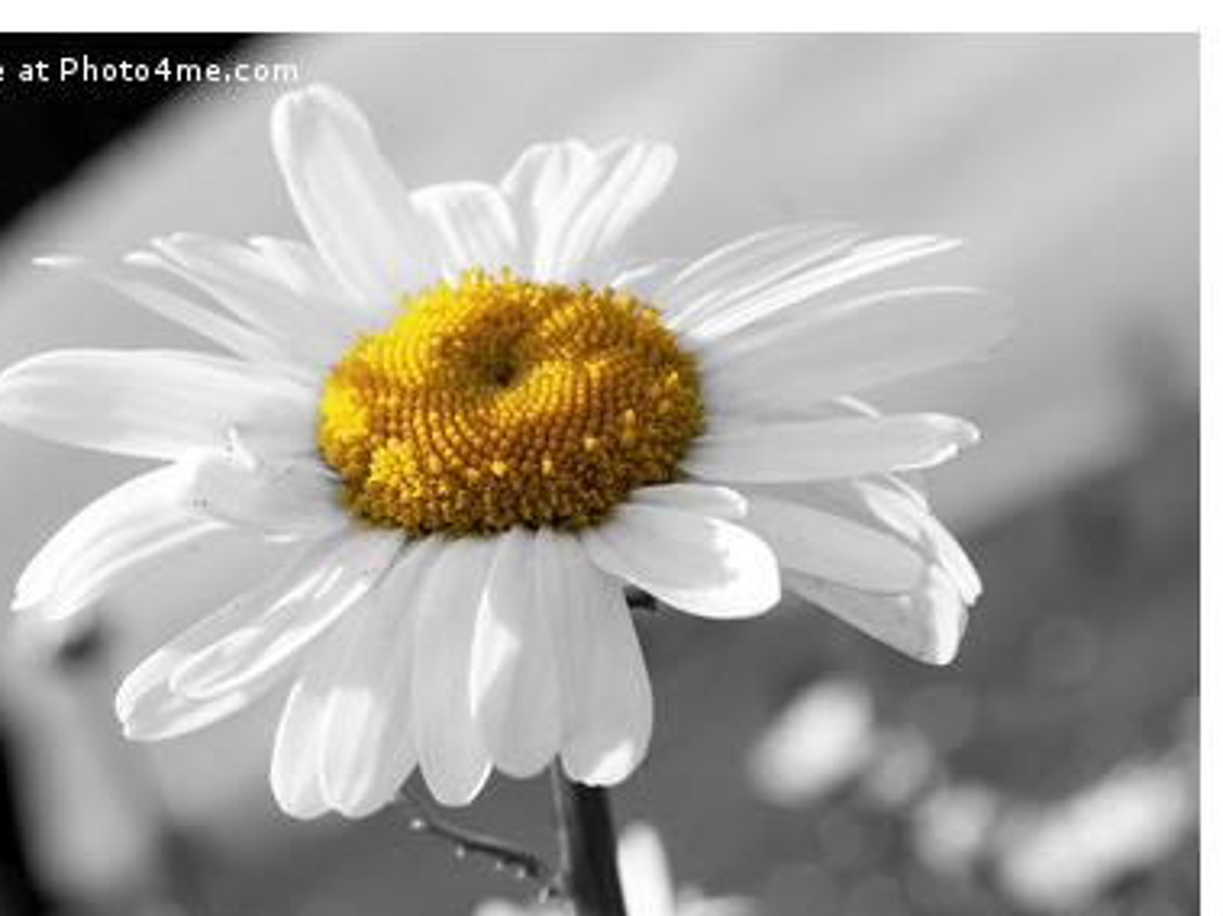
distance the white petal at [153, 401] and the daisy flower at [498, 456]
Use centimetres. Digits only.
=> 1.9
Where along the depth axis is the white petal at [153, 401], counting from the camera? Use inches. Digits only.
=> 7.4
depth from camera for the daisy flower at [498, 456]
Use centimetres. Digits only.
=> 18.1
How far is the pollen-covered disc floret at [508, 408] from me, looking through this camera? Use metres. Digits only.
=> 0.181
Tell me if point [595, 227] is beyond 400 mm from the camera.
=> No
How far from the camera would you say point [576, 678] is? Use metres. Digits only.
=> 0.174
